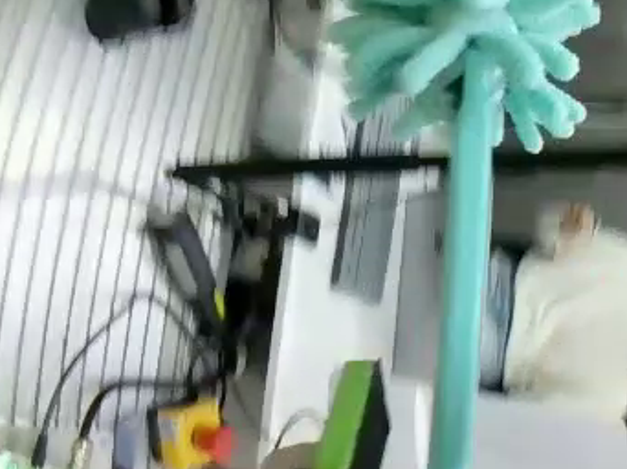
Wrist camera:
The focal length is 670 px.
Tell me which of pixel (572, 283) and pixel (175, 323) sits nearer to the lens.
pixel (175, 323)
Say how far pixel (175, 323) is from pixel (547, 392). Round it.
114 centimeters
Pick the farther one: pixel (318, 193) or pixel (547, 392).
pixel (547, 392)
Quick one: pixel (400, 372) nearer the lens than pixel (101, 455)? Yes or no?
no
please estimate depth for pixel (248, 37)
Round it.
96 centimeters
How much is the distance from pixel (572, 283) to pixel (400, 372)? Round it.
77 centimeters
